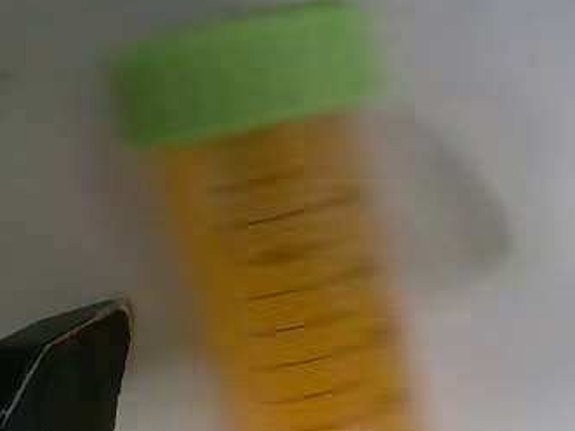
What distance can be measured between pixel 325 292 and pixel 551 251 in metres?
0.04

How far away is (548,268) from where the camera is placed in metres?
0.12

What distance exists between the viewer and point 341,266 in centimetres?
10.8

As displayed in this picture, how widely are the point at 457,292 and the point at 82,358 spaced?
0.212ft

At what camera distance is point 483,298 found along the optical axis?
0.12 meters

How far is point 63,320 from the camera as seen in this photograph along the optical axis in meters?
0.09

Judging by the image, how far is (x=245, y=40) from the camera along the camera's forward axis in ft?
0.32

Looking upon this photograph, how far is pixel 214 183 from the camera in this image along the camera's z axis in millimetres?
103

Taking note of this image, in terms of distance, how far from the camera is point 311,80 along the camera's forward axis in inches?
3.89

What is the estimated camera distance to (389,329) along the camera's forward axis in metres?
0.11

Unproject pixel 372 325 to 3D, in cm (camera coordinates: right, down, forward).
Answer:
(1.4, 1.8, 11.0)

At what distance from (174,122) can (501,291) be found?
63 millimetres

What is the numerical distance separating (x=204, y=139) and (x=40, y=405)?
46 millimetres

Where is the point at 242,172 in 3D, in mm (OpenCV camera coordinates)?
(-6, -6, 103)

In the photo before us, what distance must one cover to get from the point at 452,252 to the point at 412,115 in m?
0.02

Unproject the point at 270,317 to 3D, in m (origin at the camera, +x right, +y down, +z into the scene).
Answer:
(-0.002, 0.015, 0.104)

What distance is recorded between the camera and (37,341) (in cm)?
7.5
